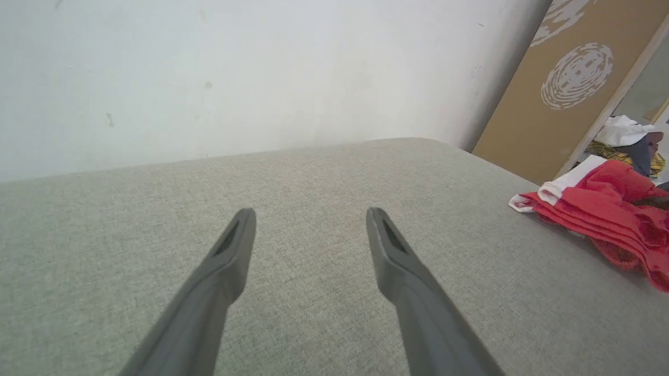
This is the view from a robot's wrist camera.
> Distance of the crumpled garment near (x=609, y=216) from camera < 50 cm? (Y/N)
Y.
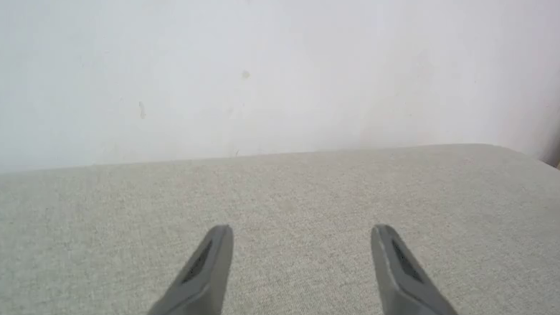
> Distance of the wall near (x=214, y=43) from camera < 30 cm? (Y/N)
N.
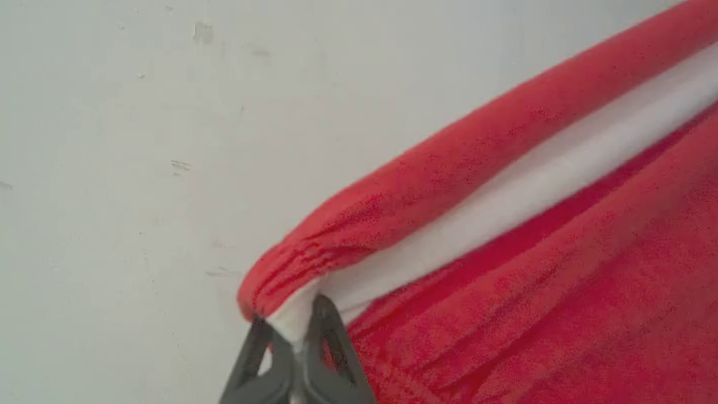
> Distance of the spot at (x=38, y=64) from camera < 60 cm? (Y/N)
Y.
